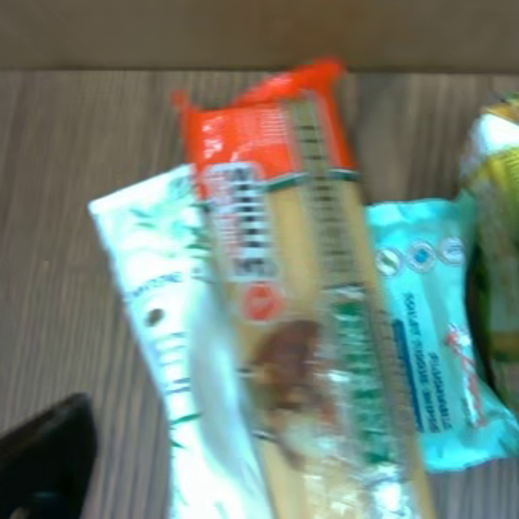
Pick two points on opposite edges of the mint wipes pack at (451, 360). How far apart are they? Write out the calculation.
Physical size: about 12.7 cm
Endpoints: (418, 202), (474, 465)
Size in pixels = sqrt((474 - 418)^2 + (465 - 202)^2) = 269 px
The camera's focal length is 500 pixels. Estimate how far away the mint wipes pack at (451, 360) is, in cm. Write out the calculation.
Depth = focal length * physical size / size in pixels = 500 * 12.7 / 269 = 23.6 cm
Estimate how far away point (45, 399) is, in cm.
27.0
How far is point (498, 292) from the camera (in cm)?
22.6
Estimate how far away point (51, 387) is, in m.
0.270
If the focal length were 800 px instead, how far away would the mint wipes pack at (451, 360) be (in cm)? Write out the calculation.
Depth = focal length * physical size / size in pixels = 800 * 12.7 / 269 = 37.8 cm
